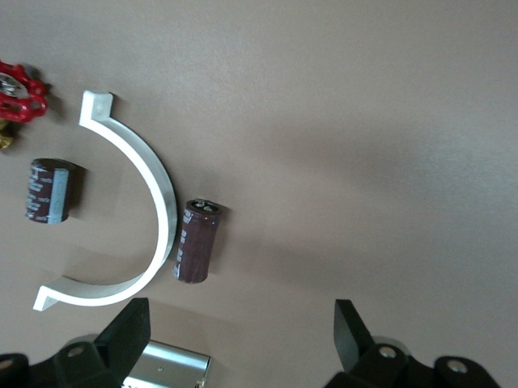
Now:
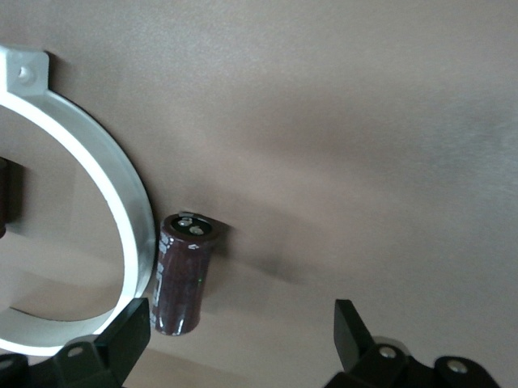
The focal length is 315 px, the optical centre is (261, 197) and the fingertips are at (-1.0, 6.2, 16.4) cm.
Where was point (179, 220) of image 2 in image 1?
[195, 203]
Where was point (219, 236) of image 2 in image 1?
[223, 214]
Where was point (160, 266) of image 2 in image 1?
[184, 232]
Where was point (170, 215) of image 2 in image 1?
[189, 200]
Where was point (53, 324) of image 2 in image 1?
[96, 287]
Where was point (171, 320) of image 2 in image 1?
[190, 271]
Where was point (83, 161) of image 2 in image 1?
[135, 162]
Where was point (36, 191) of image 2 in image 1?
[93, 186]
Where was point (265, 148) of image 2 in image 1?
[255, 155]
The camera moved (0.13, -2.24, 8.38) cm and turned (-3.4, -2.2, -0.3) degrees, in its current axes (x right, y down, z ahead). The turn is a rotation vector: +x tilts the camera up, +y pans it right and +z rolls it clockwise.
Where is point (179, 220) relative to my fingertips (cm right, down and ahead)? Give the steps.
Same point in image 1: (195, 203)
Lens distortion: small
With the camera's turn undone = (195, 203) rotated by (3.4, 2.2, 0.3) degrees = (208, 184)
Disparity in y = 184 − 220 = -36 px
Pixels from centre = 184 − 197 = -13 px
Depth = (focal length × move down − pixels from centre × move ahead) ÷ disparity = (315 × (-2.24) − (-13) × 8.38) ÷ (-36) = (-705.6 − (-108.94)) ÷ (-36) = -596.66 ÷ (-36) = 16.6 cm
Right of the camera = (x − centre x) × depth ÷ focal length = (179 − 261) × 16.6 ÷ 315 = -4.3 cm
Down from the camera = (y − centre y) × depth ÷ focal length = (220 − 197) × 16.6 ÷ 315 = 1.2 cm
From the fingertips = (right, down, depth) − fingertips = (-4.3, 1.2, 16.6) − (-1.0, 6.2, 16.4) = (-3.3, -5.0, 0.2) cm
Would the fingertips close on that exact spot? no
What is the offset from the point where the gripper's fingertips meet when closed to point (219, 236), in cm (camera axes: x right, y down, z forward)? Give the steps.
Same point in image 1: (223, 214)
Lens distortion: small
With the camera's turn undone = (223, 214) rotated by (3.4, 2.2, 0.3) degrees = (235, 195)
Disparity in y = 195 − 236 = -41 px
Pixels from centre = 195 − 197 = -2 px
Depth = (focal length × move down − pixels from centre × move ahead) ÷ disparity = (315 × (-2.24) − (-2) × 8.38) ÷ (-41) = (-705.6 − (-16.76)) ÷ (-41) = -688.84 ÷ (-41) = 16.8 cm
Right of the camera = (x − centre x) × depth ÷ focal length = (219 − 261) × 16.8 ÷ 315 = -2.2 cm
Down from the camera = (y − centre y) × depth ÷ focal length = (236 − 197) × 16.8 ÷ 315 = 2.1 cm
From the fingertips = (right, down, depth) − fingertips = (-2.2, 2.1, 16.8) − (-1.0, 6.2, 16.4) = (-1.2, -4.1, 0.4) cm
Would the fingertips close on that exact spot? no
